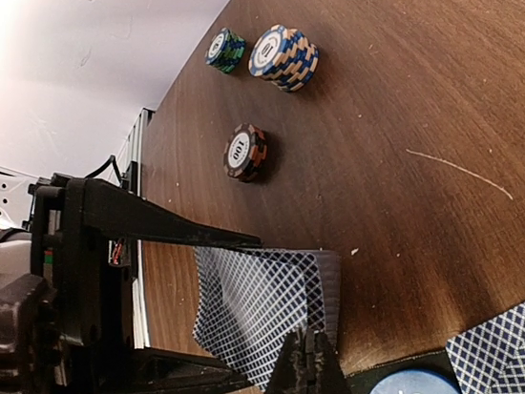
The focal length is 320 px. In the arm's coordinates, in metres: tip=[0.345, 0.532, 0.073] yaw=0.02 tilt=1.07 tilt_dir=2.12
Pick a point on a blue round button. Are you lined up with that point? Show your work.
Blue round button: pixel (409, 386)
Where the gripper would land if lowered vertically: (389, 333)
Offset right in the picture: about 0.012 m
Offset up in the picture: about -0.023 m
Picture right, in the arm's axes = (cos(yaw), sin(yaw)) = (cos(0.02), sin(0.02)) = (1.000, 0.020)
Picture up, in the arm's axes = (-sin(yaw), cos(yaw)) = (-0.020, 1.000)
Move = offset right * picture right + offset up * picture up = 0.012 * (1.000, 0.020) + (-0.023) * (-0.020, 1.000) = (0.012, -0.023) m
New position = tip + move = (0.345, 0.532) + (0.012, -0.023) = (0.357, 0.509) m
Distance to move = sqrt(0.012^2 + (-0.023)^2) = 0.026 m
Lined up (within 0.02 m)? 0.026 >= 0.02, so no
